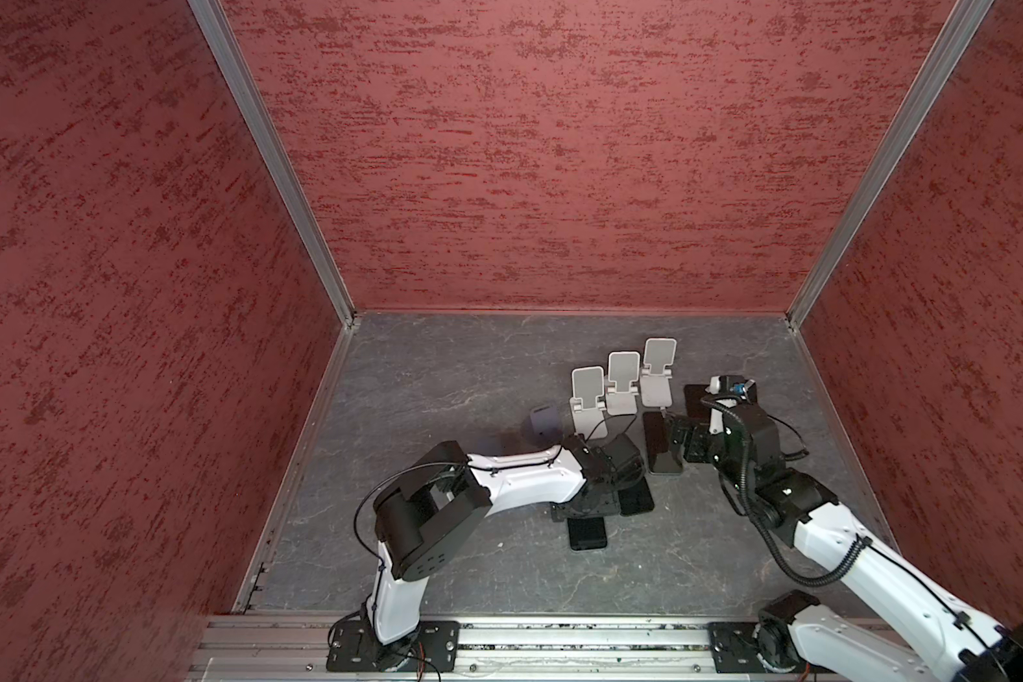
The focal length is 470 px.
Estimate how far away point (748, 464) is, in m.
0.607
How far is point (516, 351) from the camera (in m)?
1.160
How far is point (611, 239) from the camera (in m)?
1.080
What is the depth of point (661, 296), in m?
1.227
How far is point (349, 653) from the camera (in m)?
0.741
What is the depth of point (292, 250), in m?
1.025
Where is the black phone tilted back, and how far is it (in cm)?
(644, 500), 90.4 cm
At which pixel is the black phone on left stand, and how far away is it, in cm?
(652, 445), 98.0 cm
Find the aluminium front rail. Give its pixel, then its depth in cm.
(270, 645), 76.7 cm
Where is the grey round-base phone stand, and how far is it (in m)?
(544, 421), 0.955 m
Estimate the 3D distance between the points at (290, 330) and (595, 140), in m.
0.747
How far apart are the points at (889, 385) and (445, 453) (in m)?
0.898
